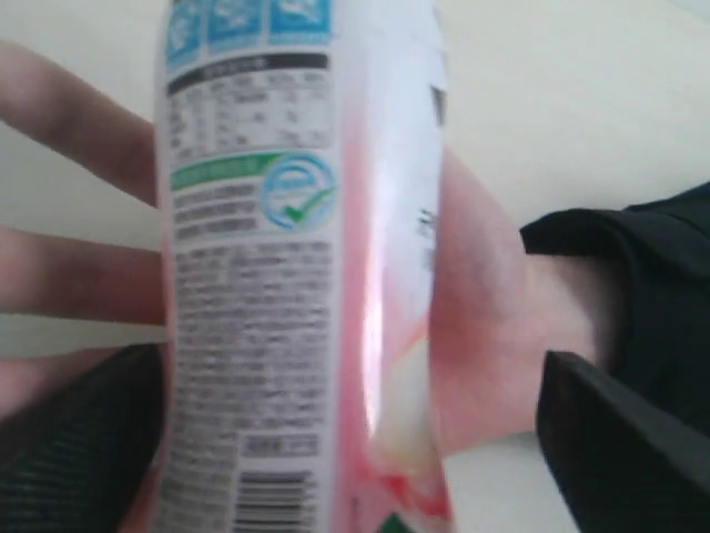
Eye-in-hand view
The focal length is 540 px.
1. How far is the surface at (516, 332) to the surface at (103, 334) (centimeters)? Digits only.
13.0
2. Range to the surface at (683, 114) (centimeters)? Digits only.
41.6
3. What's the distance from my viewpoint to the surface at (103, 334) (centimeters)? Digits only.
18.1
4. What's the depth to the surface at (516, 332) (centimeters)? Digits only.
14.8
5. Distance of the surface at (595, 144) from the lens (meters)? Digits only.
0.348
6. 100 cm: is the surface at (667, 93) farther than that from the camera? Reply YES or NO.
NO
